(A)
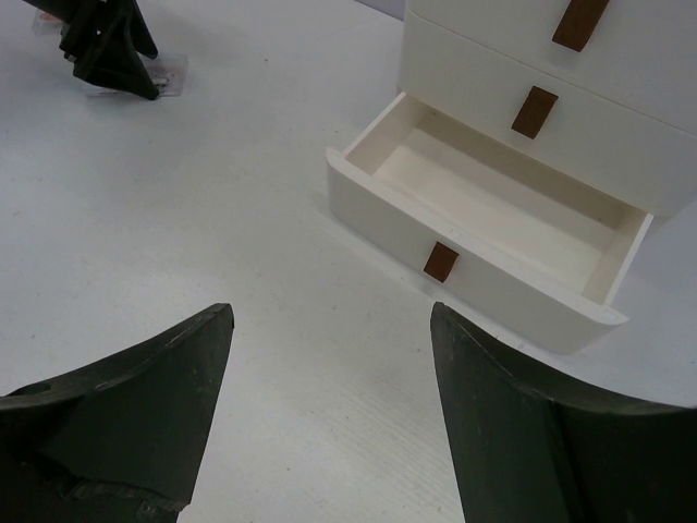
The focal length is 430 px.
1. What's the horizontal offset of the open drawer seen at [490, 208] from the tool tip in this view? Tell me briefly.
146 mm to the right, approximately.
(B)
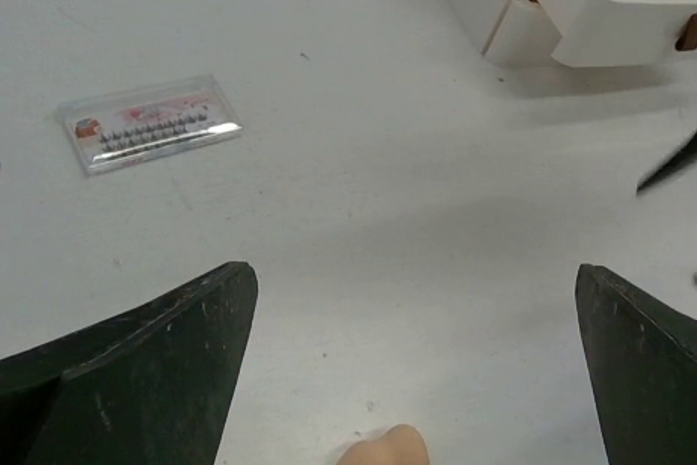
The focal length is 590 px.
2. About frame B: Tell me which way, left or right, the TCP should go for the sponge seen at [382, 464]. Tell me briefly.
Left!
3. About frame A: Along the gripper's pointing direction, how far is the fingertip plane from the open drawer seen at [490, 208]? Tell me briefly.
234 mm more.
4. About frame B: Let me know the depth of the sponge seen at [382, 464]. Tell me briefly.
Looks like 339 mm.
